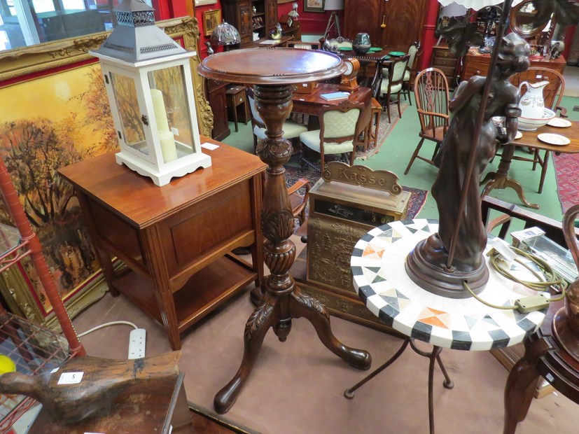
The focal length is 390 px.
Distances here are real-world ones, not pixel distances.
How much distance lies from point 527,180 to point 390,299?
3264 millimetres

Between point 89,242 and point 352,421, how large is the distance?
62.4 inches

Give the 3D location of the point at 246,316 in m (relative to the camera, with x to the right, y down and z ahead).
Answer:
(-0.23, 0.53, 2.10)

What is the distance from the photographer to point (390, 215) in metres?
1.69

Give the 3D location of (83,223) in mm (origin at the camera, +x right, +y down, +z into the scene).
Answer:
(-1075, 35, 2047)

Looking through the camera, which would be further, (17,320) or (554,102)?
(554,102)

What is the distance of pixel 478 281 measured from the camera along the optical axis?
1.14m

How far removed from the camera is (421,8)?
6.08 m

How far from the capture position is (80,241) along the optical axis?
2.05 metres

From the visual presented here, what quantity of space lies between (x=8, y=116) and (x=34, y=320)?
91 centimetres

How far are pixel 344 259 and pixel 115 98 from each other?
49.1 inches

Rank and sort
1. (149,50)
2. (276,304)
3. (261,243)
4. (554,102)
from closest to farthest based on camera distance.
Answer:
(149,50)
(276,304)
(261,243)
(554,102)

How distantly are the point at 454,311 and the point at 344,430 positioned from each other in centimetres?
79

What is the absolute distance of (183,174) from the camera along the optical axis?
1.70 m

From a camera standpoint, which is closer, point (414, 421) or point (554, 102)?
point (414, 421)

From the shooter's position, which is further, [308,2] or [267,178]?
[308,2]

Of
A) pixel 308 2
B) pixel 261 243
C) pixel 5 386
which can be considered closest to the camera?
pixel 5 386

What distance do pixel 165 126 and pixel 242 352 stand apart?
110 centimetres

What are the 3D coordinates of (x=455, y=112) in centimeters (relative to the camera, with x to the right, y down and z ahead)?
(43, -27, 101)

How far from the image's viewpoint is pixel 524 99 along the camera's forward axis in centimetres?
294

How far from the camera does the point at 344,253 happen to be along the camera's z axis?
1.88 metres

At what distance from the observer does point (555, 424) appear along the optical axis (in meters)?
1.56

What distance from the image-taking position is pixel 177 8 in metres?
2.53
